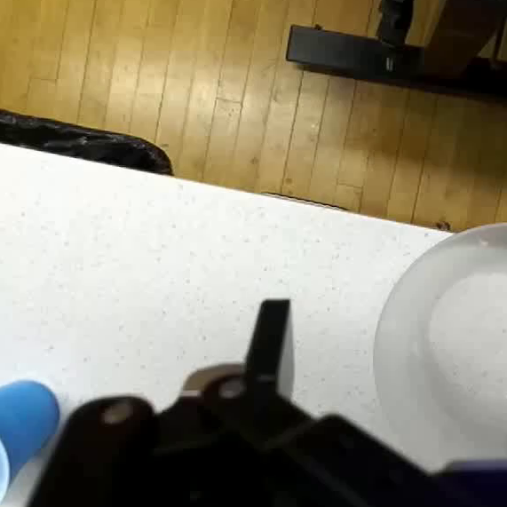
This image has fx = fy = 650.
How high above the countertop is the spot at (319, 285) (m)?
0.000 m
